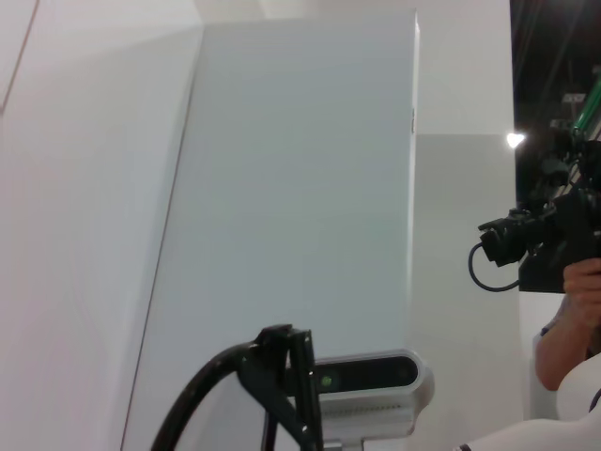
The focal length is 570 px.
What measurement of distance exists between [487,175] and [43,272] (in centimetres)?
173.9

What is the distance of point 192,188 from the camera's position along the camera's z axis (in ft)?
2.938

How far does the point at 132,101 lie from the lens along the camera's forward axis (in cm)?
78.8

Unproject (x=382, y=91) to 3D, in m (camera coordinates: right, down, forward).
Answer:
(0.143, -0.221, 0.928)

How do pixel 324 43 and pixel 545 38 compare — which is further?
pixel 545 38

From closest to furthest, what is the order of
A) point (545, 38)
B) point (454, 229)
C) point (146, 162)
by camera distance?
1. point (146, 162)
2. point (454, 229)
3. point (545, 38)

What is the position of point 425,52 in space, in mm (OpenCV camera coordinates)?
(513, -686, 2245)

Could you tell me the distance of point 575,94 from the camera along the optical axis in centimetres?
481.4

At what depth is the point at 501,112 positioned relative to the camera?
2138 millimetres

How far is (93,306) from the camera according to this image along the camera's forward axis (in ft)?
2.345

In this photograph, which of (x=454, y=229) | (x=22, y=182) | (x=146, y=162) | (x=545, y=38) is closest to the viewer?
(x=22, y=182)

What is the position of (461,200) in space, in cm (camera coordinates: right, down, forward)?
(59.1, -9.7, 202.8)

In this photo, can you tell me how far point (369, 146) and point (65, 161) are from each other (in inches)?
17.66

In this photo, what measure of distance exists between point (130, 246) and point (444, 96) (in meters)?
1.689

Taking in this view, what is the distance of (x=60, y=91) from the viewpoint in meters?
0.644

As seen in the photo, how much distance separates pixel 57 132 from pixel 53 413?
317mm

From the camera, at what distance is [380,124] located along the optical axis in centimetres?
90.5

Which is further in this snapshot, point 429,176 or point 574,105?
point 574,105

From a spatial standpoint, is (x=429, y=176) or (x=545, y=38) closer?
(x=429, y=176)

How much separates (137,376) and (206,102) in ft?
1.461

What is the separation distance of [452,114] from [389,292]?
1.518m

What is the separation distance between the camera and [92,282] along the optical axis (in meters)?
0.711

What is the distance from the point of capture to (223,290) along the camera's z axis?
32.78 inches
